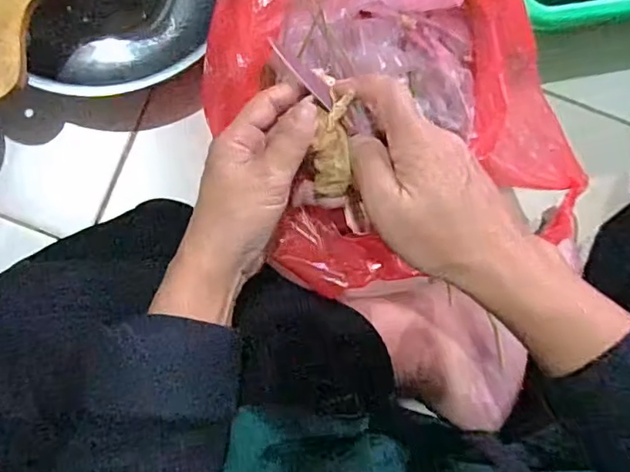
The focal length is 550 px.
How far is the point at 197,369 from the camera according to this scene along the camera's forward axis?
372 mm

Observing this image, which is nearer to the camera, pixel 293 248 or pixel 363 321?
pixel 293 248

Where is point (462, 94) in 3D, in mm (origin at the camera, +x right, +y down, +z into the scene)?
(101, -104, 413)

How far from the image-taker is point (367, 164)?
0.326 metres

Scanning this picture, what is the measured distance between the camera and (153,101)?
0.477 metres

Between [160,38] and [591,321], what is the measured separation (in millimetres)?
390

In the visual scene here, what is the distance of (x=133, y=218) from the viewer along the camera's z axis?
0.463 m

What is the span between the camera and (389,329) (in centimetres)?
48.7

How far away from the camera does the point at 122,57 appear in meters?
0.472

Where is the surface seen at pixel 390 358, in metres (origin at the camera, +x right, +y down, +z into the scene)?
(0.052, 0.091, 0.476)

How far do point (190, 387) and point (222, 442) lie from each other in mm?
37

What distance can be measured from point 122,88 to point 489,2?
289 mm

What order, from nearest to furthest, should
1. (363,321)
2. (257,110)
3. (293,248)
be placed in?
(257,110) → (293,248) → (363,321)

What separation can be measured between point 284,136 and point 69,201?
247 millimetres

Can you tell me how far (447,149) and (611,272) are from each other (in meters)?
0.305

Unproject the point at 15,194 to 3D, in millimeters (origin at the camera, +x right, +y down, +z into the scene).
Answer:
(-269, -36, 453)

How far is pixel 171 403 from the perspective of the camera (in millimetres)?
359

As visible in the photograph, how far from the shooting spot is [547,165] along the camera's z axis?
0.449 meters

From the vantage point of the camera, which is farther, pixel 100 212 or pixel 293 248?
pixel 100 212

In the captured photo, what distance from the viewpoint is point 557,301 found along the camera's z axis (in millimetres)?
318

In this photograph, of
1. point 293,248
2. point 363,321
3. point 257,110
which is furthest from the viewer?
point 363,321

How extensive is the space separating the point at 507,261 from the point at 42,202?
0.370 meters
